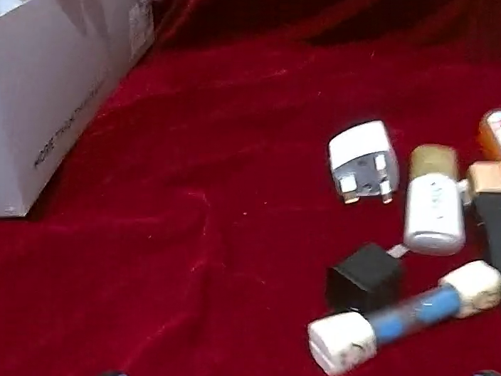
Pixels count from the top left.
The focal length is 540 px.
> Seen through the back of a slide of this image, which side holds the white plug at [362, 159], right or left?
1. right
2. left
2
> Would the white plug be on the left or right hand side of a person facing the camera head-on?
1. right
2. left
2
